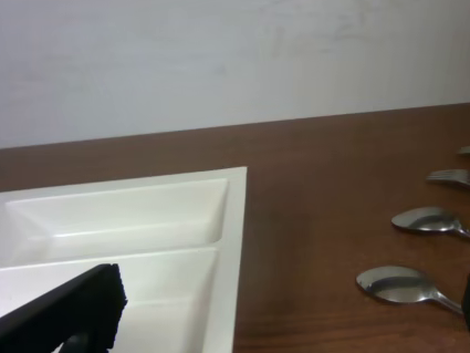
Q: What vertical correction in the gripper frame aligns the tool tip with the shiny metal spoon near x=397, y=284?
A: Down: 159 mm
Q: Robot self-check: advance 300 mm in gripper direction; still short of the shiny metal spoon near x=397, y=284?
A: No
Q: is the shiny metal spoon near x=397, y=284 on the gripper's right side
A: Yes
